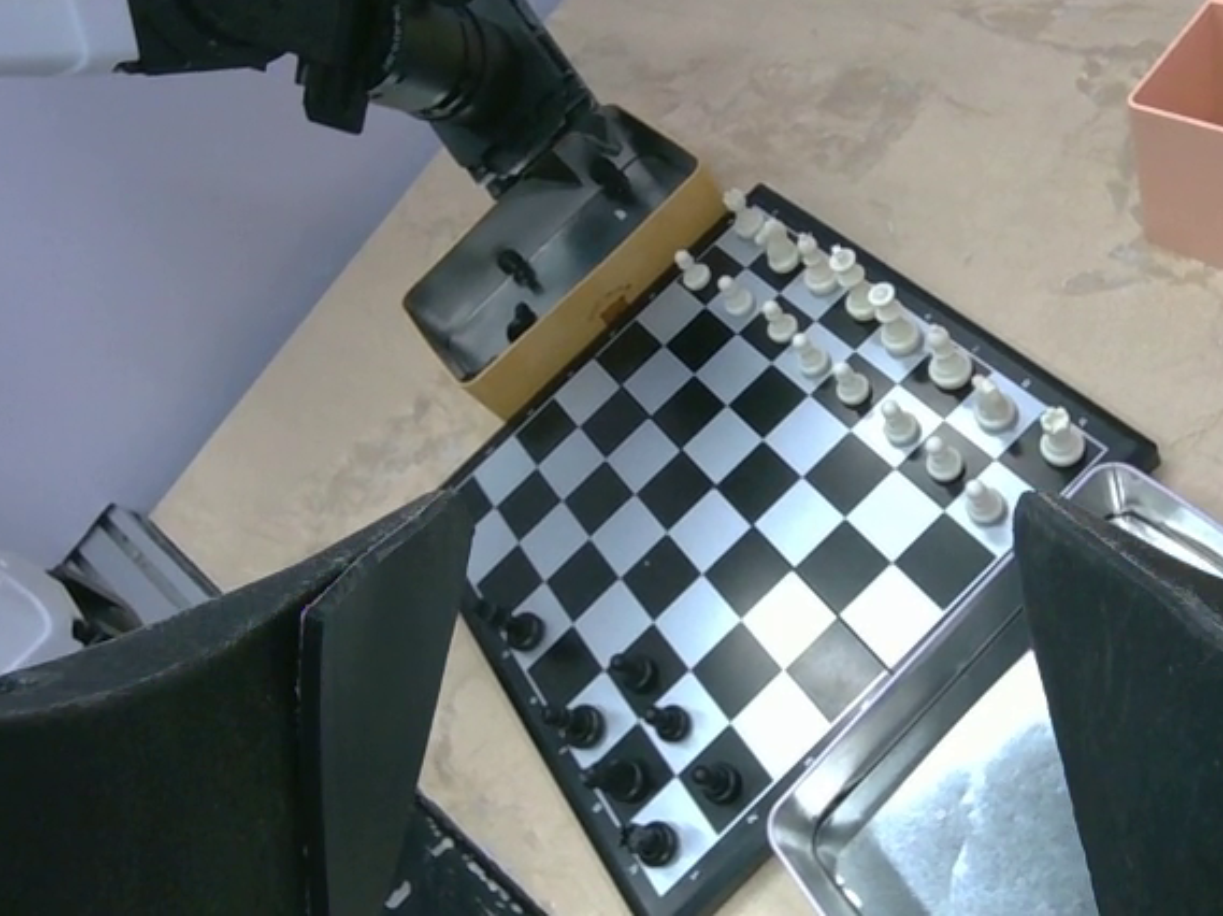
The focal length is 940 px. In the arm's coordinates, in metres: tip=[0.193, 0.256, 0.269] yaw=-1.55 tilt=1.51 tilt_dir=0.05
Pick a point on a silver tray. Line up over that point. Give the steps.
Silver tray: pixel (923, 828)
Where the gripper would land: (1031, 819)
Gap right in the picture ≈ -0.041 m
Gap up in the picture ≈ 0.000 m
Picture right, in the arm's axes = (cos(yaw), sin(yaw)) = (cos(-1.55), sin(-1.55)) = (0.021, -1.000)
Picture up, in the arm's axes = (-sin(yaw), cos(yaw)) = (1.000, 0.021)
Move = gap right × picture right + gap up × picture up = -0.041 × (0.021, -1.000) + 0.000 × (1.000, 0.021) = (-0.001, 0.041) m
New position = tip + move = (0.193, 0.256) + (-0.001, 0.041) = (0.192, 0.297) m
Distance to move = √((-0.001)² + 0.041²) = 0.041 m
Lined up before the move (within 0.02 m)? 0.041 ≥ 0.02, so no
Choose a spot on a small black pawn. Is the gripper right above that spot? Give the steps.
Small black pawn: pixel (665, 717)
Where the gripper would land: (1031, 819)
Gap right in the picture ≈ -0.143 m
Gap up in the picture ≈ 0.048 m
Picture right, in the arm's axes = (cos(yaw), sin(yaw)) = (cos(-1.55), sin(-1.55)) = (0.021, -1.000)
Picture up, in the arm's axes = (-sin(yaw), cos(yaw)) = (1.000, 0.021)
Move = gap right × picture right + gap up × picture up = -0.143 × (0.021, -1.000) + 0.048 × (1.000, 0.021) = (0.045, 0.144) m
New position = tip + move = (0.193, 0.256) + (0.045, 0.144) = (0.238, 0.400) m
Distance to move = √(0.045² + 0.144²) = 0.151 m
Lined up (within 0.02 m)? 0.151 ≥ 0.02, so no
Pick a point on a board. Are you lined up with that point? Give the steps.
Board: pixel (714, 534)
Where the gripper would land: (1031, 819)
Gap right in the picture ≈ -0.123 m
Gap up in the picture ≈ 0.134 m
Picture right, in the arm's axes = (cos(yaw), sin(yaw)) = (cos(-1.55), sin(-1.55)) = (0.021, -1.000)
Picture up, in the arm's axes = (-sin(yaw), cos(yaw)) = (1.000, 0.021)
Move = gap right × picture right + gap up × picture up = -0.123 × (0.021, -1.000) + 0.134 × (1.000, 0.021) = (0.131, 0.126) m
New position = tip + move = (0.193, 0.256) + (0.131, 0.126) = (0.324, 0.382) m
Distance to move = √(0.131² + 0.126²) = 0.182 m
Lined up (within 0.02 m)? 0.182 ≥ 0.02, so no
